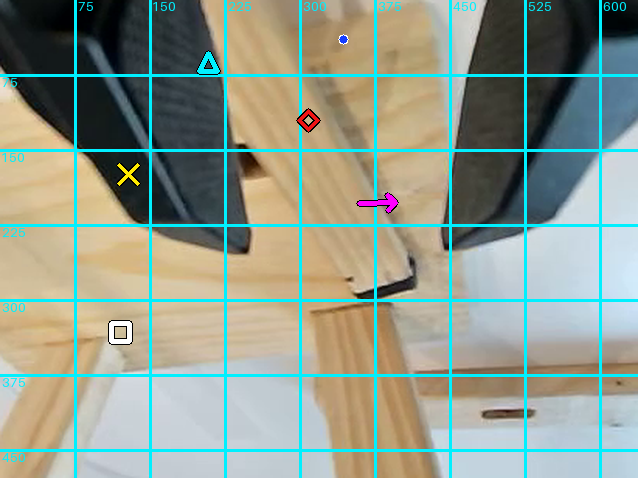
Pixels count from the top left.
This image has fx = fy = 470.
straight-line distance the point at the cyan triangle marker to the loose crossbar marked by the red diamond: 0.046 m.
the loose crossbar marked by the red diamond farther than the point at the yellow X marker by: 0.061 m.
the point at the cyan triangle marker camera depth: 0.088 m.
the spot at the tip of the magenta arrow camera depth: 0.157 m.
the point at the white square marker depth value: 0.227 m.
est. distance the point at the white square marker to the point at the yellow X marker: 0.179 m.
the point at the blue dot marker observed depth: 0.131 m.
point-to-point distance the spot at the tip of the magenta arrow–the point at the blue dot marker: 0.053 m.
